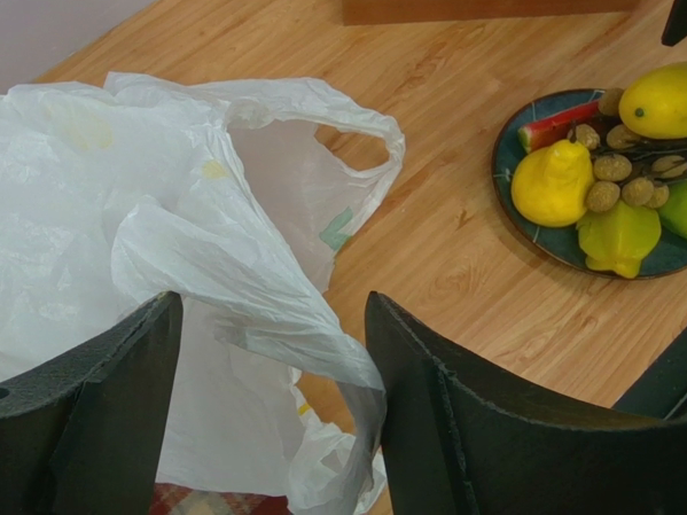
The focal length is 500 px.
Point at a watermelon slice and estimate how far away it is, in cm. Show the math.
Pixel: (545, 131)
Edge pixels: (520, 141), (598, 112)
Size in the image = sqrt((598 - 520)^2 + (141 - 112)^2) = 83 px
True size ≈ 7.7 cm
Distance from the camera = focal length * true size / size in the image = 500 * 7.7 / 83 = 46.4 cm
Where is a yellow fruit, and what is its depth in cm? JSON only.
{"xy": [677, 101], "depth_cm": 36.4}
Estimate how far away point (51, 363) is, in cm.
9.2
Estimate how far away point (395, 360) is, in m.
0.11
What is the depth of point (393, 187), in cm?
52.1
